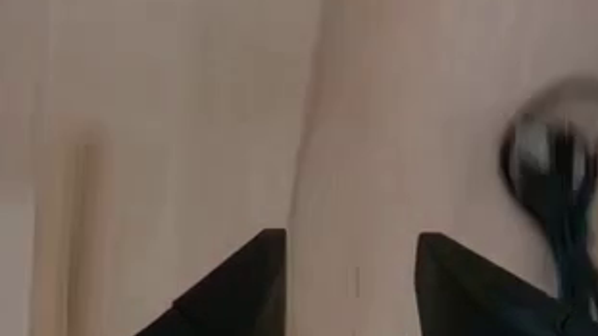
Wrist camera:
camera depth of the surface at (295,227): 245 mm
camera range to the surface at (141,154): 228 mm
the surface at (483,219) range from camera: 257 mm
camera depth of the surface at (239,169): 236 mm
the surface at (141,154) to the surface at (483,219) straight line: 140 mm
estimated depth of the surface at (593,285): 266 mm
the surface at (252,223) z-depth: 242 mm
